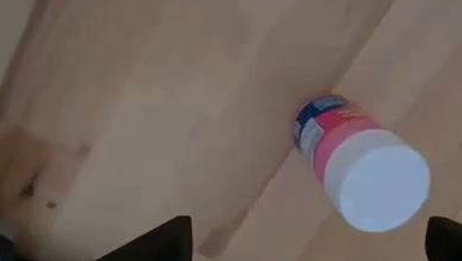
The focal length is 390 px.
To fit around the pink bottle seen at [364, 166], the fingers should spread 3.6 cm.
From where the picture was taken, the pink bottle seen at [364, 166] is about 14.6 cm away.
